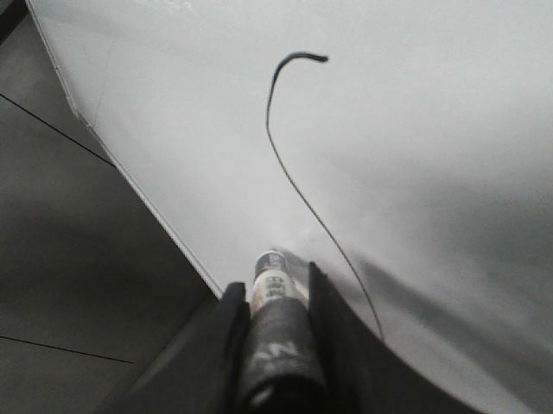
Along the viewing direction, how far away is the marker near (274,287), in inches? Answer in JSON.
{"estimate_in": 4.2}
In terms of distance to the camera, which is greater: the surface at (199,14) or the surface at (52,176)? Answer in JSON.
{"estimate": "surface at (52,176)"}
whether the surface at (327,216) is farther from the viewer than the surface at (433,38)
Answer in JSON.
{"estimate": true}
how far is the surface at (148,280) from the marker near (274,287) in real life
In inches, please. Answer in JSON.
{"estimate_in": 39.3}
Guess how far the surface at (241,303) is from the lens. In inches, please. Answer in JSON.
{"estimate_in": 3.8}
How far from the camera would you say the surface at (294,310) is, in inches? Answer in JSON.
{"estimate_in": 3.7}
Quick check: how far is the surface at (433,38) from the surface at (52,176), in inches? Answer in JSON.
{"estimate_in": 31.5}
